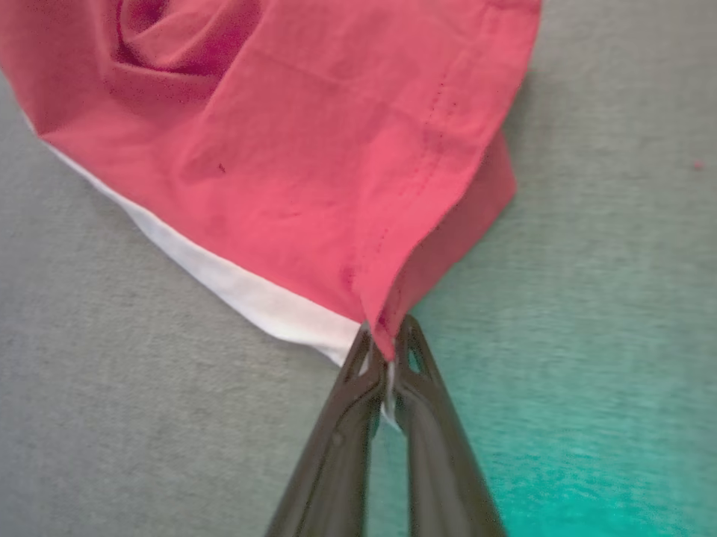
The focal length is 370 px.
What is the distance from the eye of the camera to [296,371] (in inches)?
4.13

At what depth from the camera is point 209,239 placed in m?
0.122

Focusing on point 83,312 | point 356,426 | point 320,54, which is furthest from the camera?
point 83,312

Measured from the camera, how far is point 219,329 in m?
0.117

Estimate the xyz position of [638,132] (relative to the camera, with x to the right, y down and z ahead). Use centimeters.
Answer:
(8.3, -4.1, 10.5)

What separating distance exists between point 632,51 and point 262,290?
14.3 cm

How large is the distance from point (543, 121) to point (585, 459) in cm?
9.8

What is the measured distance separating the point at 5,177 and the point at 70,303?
0.313 feet

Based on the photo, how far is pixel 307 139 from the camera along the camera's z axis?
117mm

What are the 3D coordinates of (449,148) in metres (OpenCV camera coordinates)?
(0.023, -0.031, 0.095)

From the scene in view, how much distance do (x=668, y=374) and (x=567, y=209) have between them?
49 mm

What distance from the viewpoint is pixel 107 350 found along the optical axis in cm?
12.7

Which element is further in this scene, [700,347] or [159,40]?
[159,40]

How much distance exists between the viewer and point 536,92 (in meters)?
0.120

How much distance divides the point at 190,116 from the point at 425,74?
94 millimetres

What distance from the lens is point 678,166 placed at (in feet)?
0.320

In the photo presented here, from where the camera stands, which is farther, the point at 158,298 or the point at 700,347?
the point at 158,298

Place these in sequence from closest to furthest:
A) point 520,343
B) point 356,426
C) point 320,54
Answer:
point 356,426, point 520,343, point 320,54

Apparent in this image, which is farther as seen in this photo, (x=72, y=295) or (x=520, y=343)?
(x=72, y=295)

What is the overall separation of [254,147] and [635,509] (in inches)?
5.62

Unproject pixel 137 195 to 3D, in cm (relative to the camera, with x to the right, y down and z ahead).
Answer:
(-7.7, -2.5, 13.5)

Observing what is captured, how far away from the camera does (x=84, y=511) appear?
11.2 cm

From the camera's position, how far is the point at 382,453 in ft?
0.300
